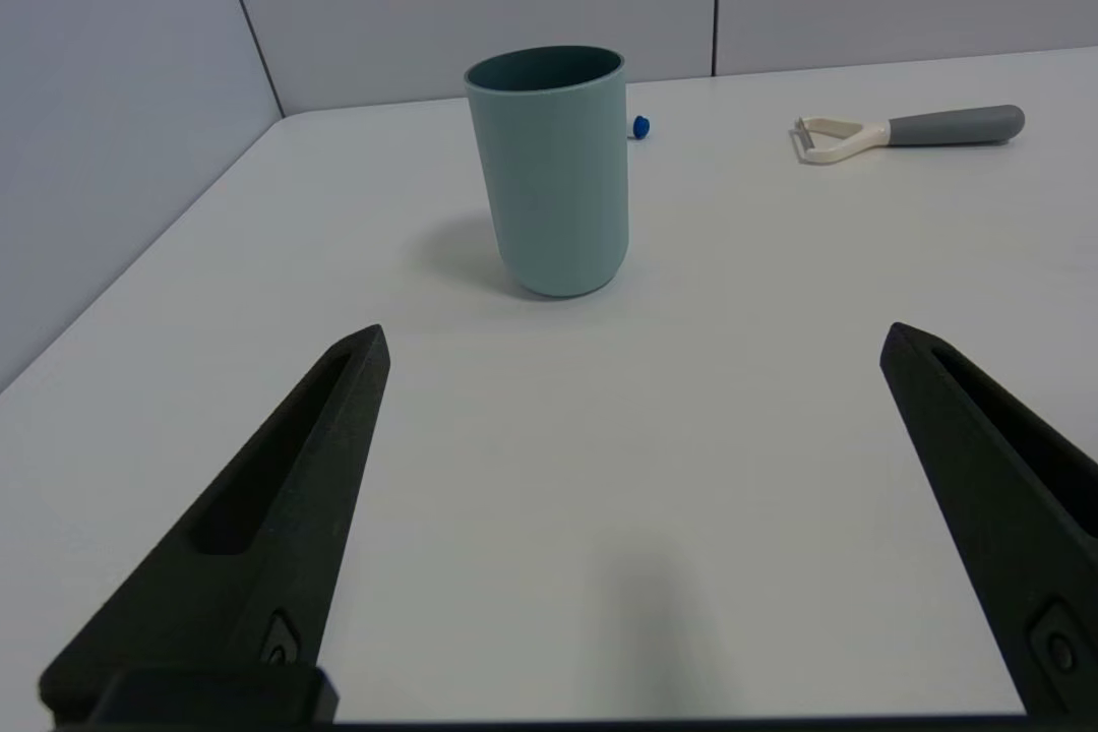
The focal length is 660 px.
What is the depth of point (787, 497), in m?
0.231
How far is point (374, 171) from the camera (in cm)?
49.6
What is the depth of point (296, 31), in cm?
57.1
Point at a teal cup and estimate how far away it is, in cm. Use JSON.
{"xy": [551, 168], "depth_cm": 28.5}
